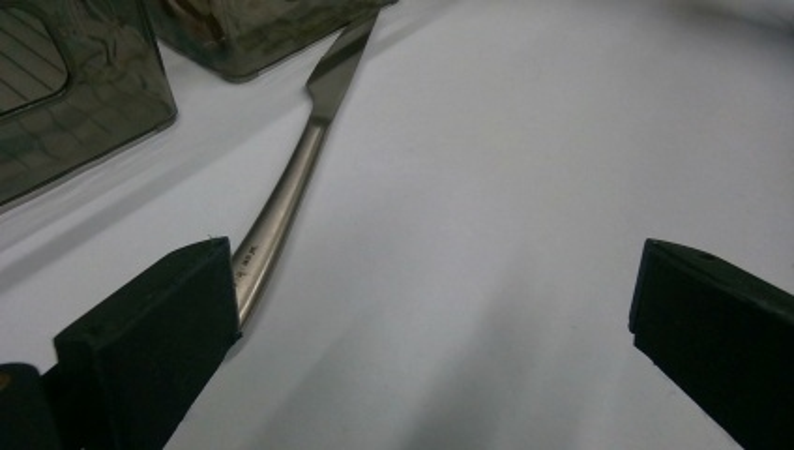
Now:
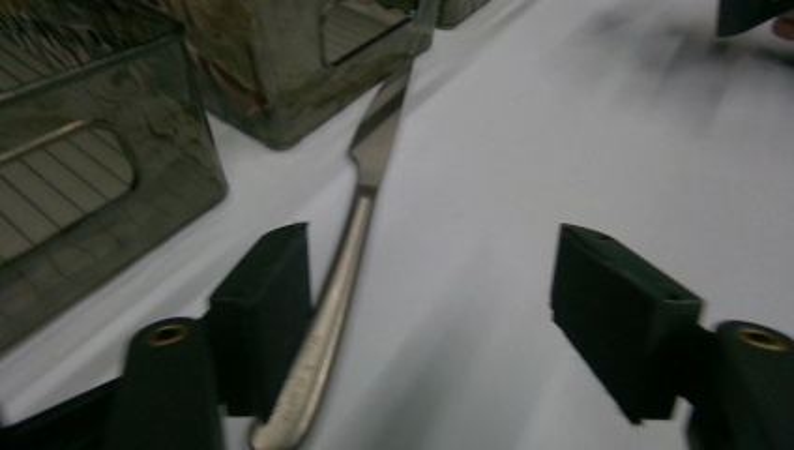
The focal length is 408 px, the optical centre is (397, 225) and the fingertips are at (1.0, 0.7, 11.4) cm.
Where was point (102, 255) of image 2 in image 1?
[34, 165]
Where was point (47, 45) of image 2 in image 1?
out of view
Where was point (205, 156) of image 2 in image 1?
[152, 77]
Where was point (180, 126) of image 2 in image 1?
[123, 38]
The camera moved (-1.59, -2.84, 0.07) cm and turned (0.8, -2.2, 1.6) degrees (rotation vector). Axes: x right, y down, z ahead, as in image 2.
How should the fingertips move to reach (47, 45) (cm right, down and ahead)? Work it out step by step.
Same point in image 1: out of view, so can't triangulate
Estimated depth ≈ 21.6 cm
Right of the camera ≈ -18.7 cm
Down from the camera ≈ -9.6 cm
From the fingertips = (right, down, depth) - fingertips = (-18.7, -9.6, 21.6) - (1.0, 0.7, 11.4) = (-19.7, -10.3, 10.2) cm
Is that point where the fingertips would close? no
